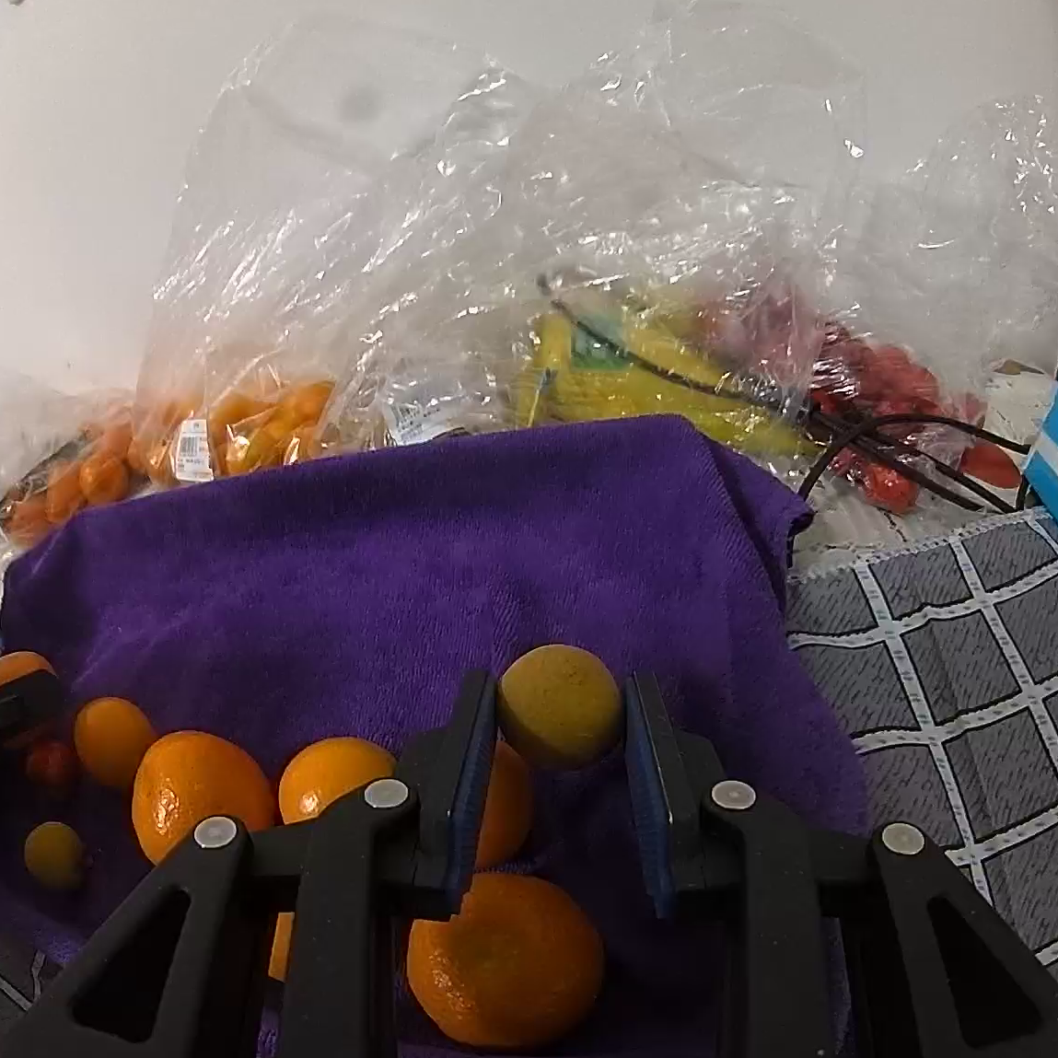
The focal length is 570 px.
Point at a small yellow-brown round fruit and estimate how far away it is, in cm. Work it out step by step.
Pixel: (556, 695)
Edge pixels: (560, 645), (560, 768)
Span in pixels = 768 - 645 = 123 px
Physical span: about 2.6 cm
Depth = focal length * physical span / span in pixels = 570 * 2.6 / 123 = 12.0 cm
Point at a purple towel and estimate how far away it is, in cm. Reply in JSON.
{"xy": [274, 612], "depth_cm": 20.5}
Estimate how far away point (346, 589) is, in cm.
20.9
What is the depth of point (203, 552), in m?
0.230
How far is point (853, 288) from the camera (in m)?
0.215
